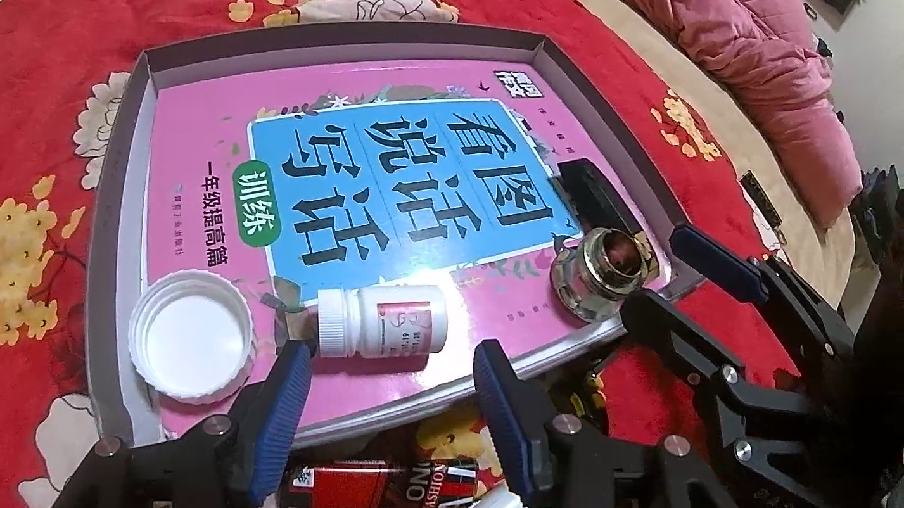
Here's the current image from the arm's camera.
Question: Which would a lidar pulse from the camera bounce back from later: the pink book or the white pill bottle at column 379, row 327?
Answer: the pink book

Question: If this were one lens of a stereo pair, which would show the larger disparity between left and right images: the pink book or the white pill bottle at column 379, row 327?
Answer: the white pill bottle

Question: Does the part of the tray at column 111, row 211 lie within pixel columns width / 2 to width?
Answer: no

